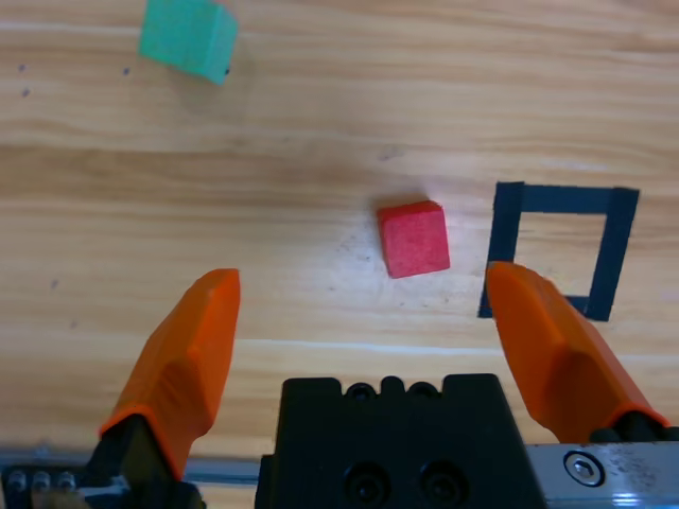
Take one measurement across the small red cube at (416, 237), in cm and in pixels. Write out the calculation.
Physical size ≈ 4.2 cm
Endpoints: (381, 244), (447, 232)
Apparent size = √((447 − 381)² + (244 − 232)²) = 67 px
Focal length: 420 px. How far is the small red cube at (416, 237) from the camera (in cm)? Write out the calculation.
Depth = focal length × physical size ÷ apparent size = 420 × 4.2 ÷ 67 = 26.3 cm
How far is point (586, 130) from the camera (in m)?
0.283
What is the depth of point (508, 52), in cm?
27.0
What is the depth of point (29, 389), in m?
0.342
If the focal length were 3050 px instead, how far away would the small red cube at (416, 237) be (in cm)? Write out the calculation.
Depth = focal length × physical size ÷ apparent size = 3050 × 4.2 ÷ 67 = 191.2 cm
